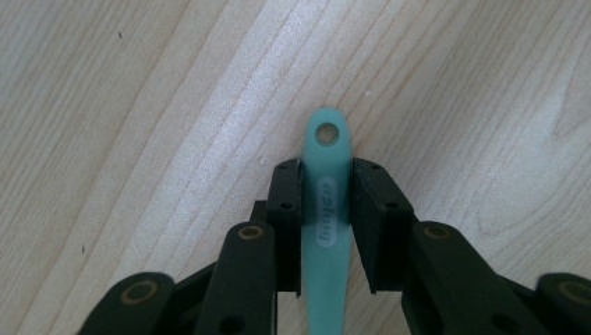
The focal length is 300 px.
> Is the spot at (379, 34) less than 14 cm out from the lens? Return a boolean.
True
> Report the depth value at the spot at (477, 244). Give it in cm. Tell me briefly.
The z-distance from the camera to the spot at (477, 244) is 11.2 cm.
> does the camera sit more than 30 cm from the spot at (31, 222)
Return a boolean.
False
> Compute the depth of the spot at (223, 152) in camera coordinates. Give it in cm. Tell me briefly.
The spot at (223, 152) appears at a camera distance of 10.8 cm.
